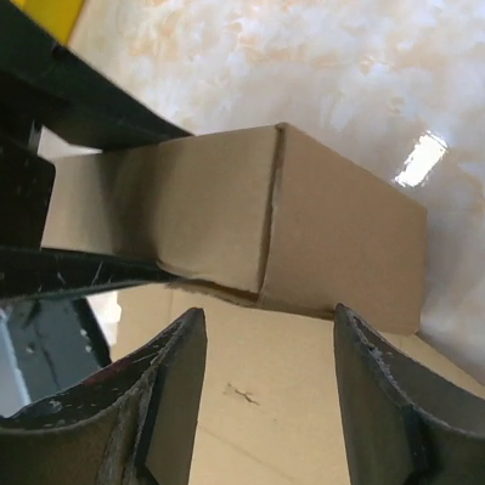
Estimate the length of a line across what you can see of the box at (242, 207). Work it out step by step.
Actual size ≈ 5.2 cm
Opposite edges: (226, 298), (258, 128)
Size in pixels = √((258 − 226)² + (298 − 128)²) = 173 px
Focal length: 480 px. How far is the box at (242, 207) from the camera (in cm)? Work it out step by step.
Depth = focal length × actual size ÷ size in pixels = 480 × 5.2 ÷ 173 = 14.4 cm
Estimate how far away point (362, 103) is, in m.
0.234
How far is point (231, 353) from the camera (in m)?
0.280
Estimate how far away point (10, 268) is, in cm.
14.4
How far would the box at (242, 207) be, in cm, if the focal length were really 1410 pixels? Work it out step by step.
Depth = focal length × actual size ÷ size in pixels = 1410 × 5.2 ÷ 173 = 42.4 cm
